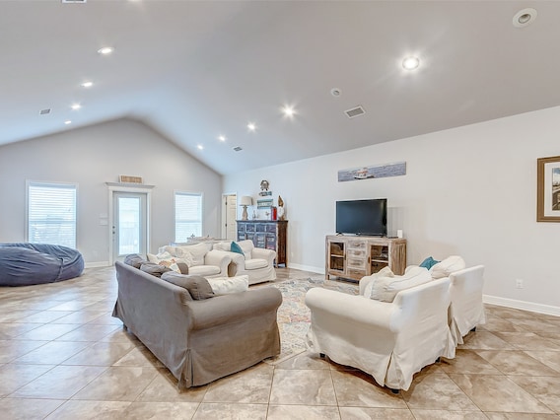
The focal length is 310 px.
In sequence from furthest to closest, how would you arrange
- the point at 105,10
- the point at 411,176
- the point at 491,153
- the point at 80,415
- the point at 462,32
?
the point at 411,176
the point at 491,153
the point at 462,32
the point at 105,10
the point at 80,415

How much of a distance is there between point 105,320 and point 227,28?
13.0 feet

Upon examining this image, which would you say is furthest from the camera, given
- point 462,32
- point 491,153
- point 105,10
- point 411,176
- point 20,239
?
point 20,239

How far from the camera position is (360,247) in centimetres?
559

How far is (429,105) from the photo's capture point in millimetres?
4473

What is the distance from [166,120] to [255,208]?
323cm

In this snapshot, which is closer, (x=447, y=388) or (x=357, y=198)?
(x=447, y=388)

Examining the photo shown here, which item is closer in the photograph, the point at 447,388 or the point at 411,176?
the point at 447,388

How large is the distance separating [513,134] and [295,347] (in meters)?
4.17

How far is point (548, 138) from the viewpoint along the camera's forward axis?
13.0 feet

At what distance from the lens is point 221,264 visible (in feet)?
17.3

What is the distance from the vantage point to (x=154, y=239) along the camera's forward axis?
8781 mm

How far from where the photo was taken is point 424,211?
5.17m

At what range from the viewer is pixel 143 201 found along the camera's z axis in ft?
28.5

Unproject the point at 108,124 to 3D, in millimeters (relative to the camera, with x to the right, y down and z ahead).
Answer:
(-4375, -2188, 8021)

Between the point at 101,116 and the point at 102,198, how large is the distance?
2097 millimetres

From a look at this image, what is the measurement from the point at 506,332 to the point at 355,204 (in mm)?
3120

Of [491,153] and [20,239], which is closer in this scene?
[491,153]

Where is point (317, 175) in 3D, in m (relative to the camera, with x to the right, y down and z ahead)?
(0.88, -0.80, 6.99)

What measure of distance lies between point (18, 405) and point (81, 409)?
47 centimetres

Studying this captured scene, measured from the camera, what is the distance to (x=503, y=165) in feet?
14.1

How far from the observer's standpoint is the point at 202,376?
2.36m

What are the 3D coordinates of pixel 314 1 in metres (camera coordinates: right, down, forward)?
(0.38, -2.30, 3.36)
